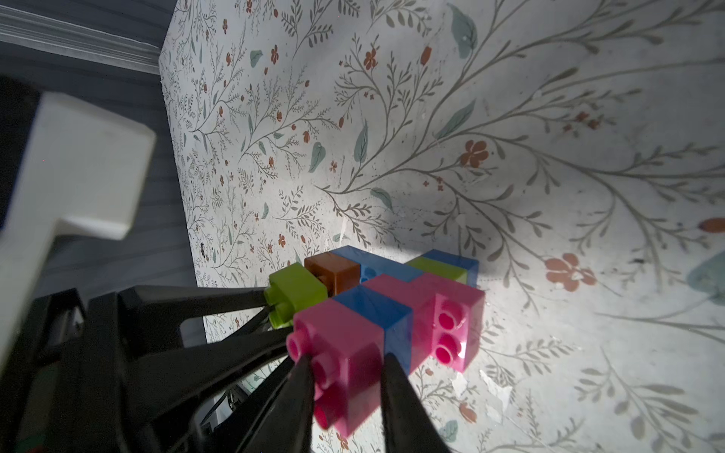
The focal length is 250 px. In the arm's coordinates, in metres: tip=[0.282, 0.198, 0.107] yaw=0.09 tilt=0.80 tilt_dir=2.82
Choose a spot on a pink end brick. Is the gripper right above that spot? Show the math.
Pink end brick: pixel (344, 346)
Going straight down, the gripper lands at: (353, 366)
Error right in the image: about 0.003 m
Error up in the image: about 0.014 m
Image right, in the arm's axes = (cos(yaw), sin(yaw)) = (cos(0.09), sin(0.09)) = (0.996, 0.090)
Image up, in the arm's axes = (-sin(yaw), cos(yaw)) = (-0.090, 0.996)
Move = error right * image right + error up * image up = 0.003 * (0.996, 0.090) + 0.014 * (-0.090, 0.996) = (0.002, 0.014) m
New position = tip + move = (0.282, 0.198) + (0.002, 0.014) = (0.284, 0.212) m
Length of the move = sqrt(0.002^2 + 0.014^2) = 0.014 m
Lined up (within 0.02 m)? 0.014 < 0.02, so yes
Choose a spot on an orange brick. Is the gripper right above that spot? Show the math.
Orange brick: pixel (334, 270)
Going straight down, the gripper lands at: (353, 366)
Error right in the image: about -0.047 m
Error up in the image: about 0.015 m
Image right, in the arm's axes = (cos(yaw), sin(yaw)) = (cos(0.09), sin(0.09)) = (0.996, 0.090)
Image up, in the arm's axes = (-sin(yaw), cos(yaw)) = (-0.090, 0.996)
Move = error right * image right + error up * image up = -0.047 * (0.996, 0.090) + 0.015 * (-0.090, 0.996) = (-0.048, 0.011) m
New position = tip + move = (0.282, 0.198) + (-0.048, 0.011) = (0.234, 0.209) m
Length of the move = sqrt((-0.048)^2 + 0.011^2) = 0.049 m
Lined up (within 0.02 m)? 0.049 >= 0.02, so no
